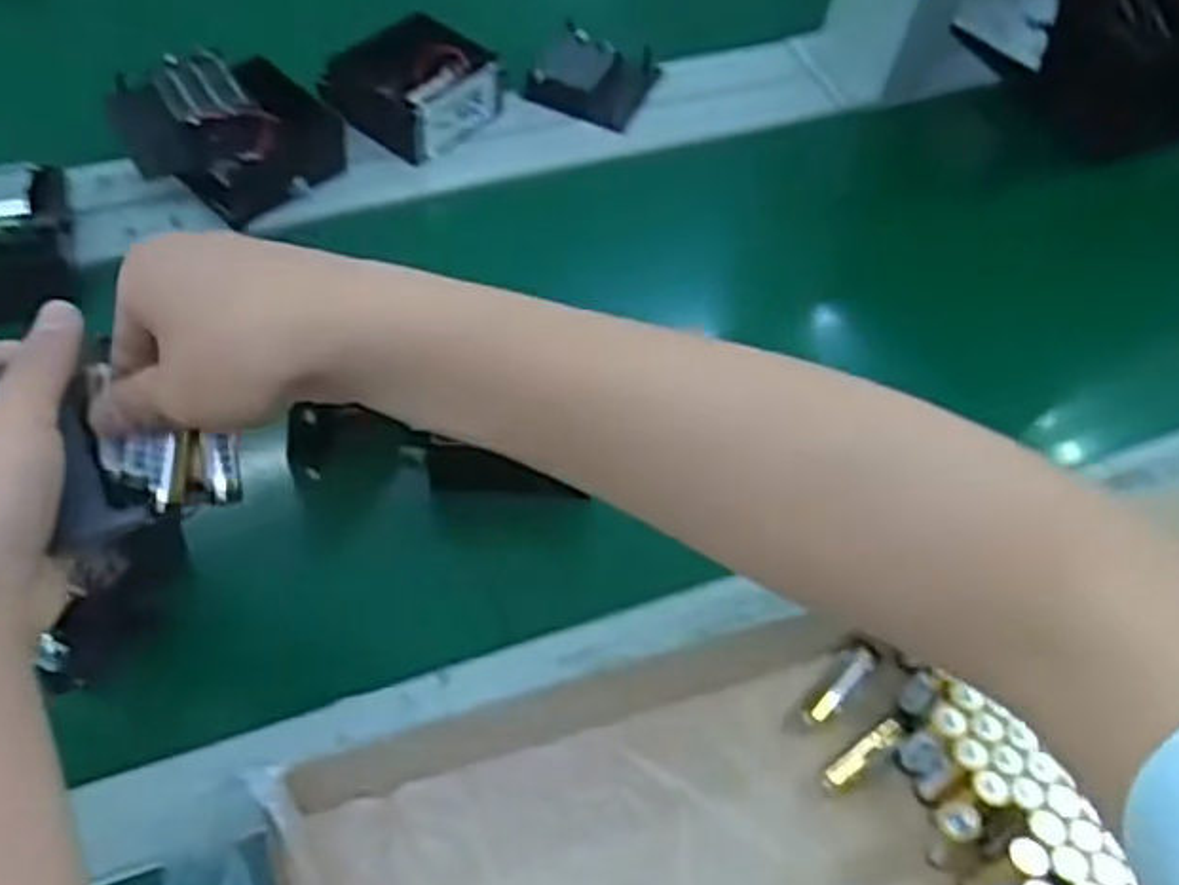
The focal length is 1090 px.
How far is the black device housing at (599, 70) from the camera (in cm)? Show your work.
Edge pixels: (538, 57), (646, 96)
Real size: about 7.9 cm
Size in the image = sqrt((646 - 538)^2 + (96 - 57)^2) = 115 px
Distance from the camera = focal length * real size / size in the image = 1090 * 7.9 / 115 = 74.9 cm
